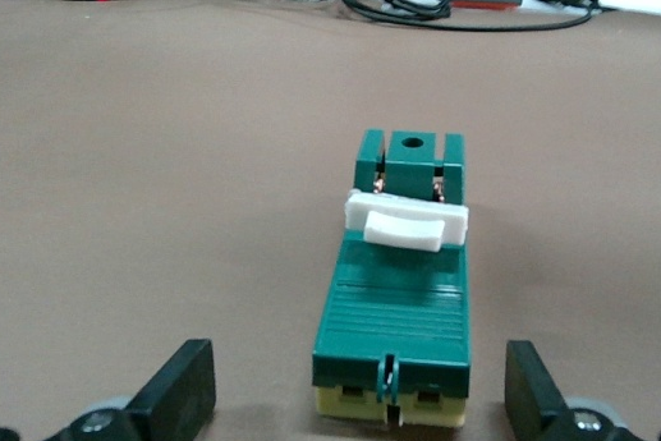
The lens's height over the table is 137 mm.
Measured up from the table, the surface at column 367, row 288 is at 30 mm.
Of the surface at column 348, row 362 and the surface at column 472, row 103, the surface at column 348, row 362 is higher.
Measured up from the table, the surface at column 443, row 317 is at 29 mm.
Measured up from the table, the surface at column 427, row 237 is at 48 mm.
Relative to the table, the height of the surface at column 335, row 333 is 29 mm.
